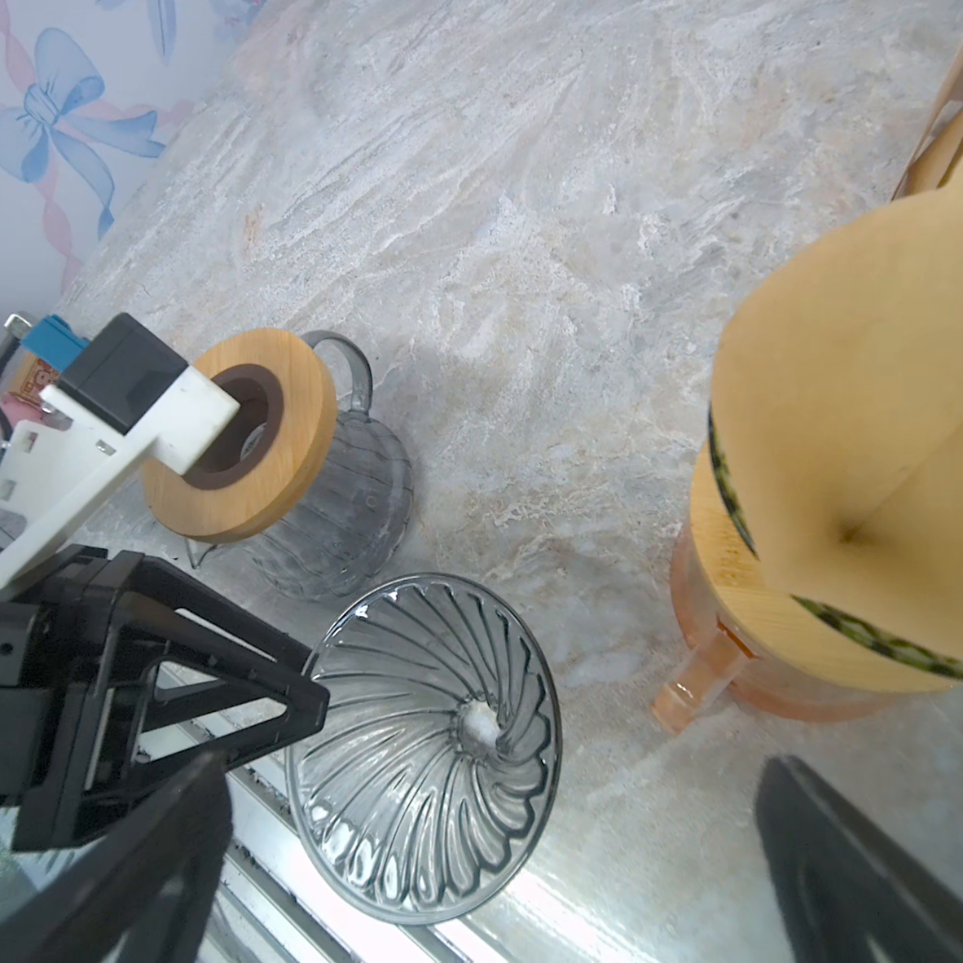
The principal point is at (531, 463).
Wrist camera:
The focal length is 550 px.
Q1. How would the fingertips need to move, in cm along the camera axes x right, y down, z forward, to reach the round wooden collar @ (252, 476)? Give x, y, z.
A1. [-10.5, -4.9, 14.5]

